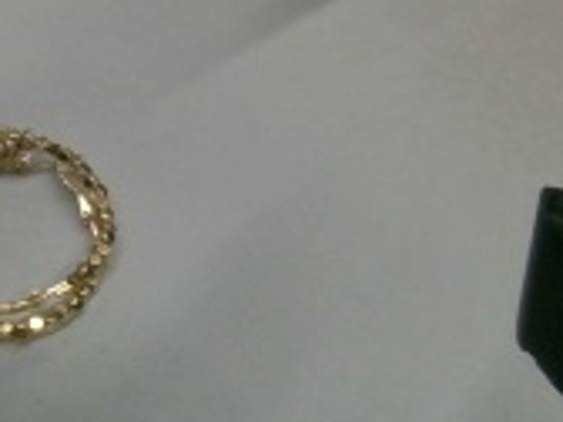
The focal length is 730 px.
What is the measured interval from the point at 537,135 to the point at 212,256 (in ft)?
0.326

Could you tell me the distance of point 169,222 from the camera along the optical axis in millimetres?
158

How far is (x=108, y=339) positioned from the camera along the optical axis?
138 millimetres

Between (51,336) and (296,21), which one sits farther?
(296,21)

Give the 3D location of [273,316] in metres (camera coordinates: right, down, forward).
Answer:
(-0.002, 0.021, 0.152)

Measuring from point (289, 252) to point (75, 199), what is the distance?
48 mm

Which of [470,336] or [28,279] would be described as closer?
[28,279]

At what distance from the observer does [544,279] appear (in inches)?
3.80

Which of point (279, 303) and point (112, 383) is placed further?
point (279, 303)

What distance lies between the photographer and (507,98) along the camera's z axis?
0.214 meters

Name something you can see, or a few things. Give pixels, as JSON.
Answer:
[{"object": "gold bracelet", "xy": [5, 232]}]

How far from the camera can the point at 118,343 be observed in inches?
5.45

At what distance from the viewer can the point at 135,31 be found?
19.1 centimetres

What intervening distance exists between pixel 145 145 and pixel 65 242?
0.033 m

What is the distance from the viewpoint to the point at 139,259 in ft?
0.494

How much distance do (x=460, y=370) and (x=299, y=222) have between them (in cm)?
4.4

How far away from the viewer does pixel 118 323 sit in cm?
14.1

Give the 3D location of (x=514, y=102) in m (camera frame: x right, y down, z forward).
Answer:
(0.061, -0.030, 0.214)
